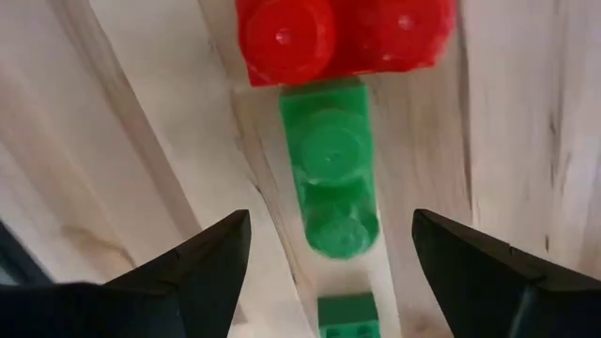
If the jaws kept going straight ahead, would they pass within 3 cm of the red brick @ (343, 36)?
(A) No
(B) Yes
A
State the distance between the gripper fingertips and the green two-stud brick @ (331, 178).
1.9 cm
